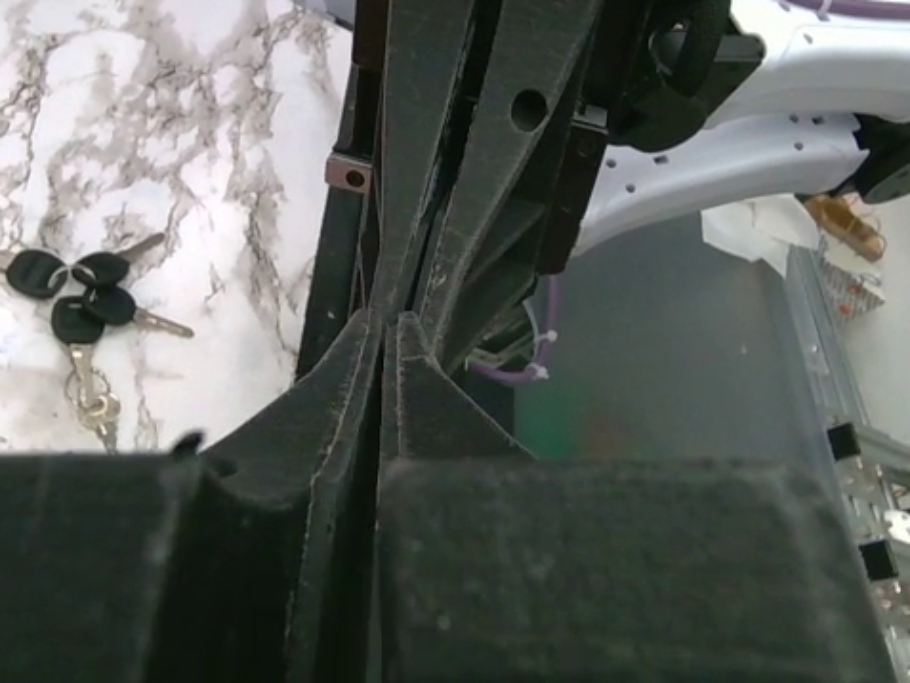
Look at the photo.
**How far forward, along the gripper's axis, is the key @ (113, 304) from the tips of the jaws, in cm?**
About 15.1 cm, forward only.

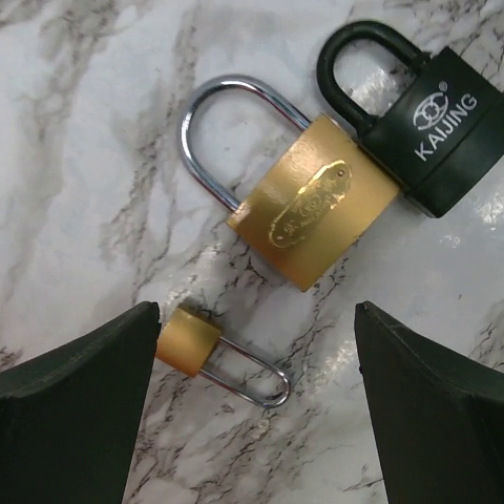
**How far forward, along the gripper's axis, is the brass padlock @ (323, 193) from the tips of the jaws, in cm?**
About 5.8 cm, forward only.

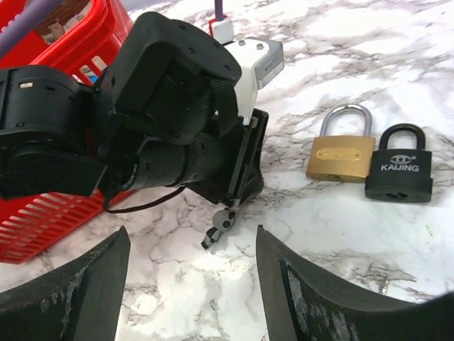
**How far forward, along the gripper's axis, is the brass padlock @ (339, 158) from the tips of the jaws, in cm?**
About 17.7 cm, forward only.

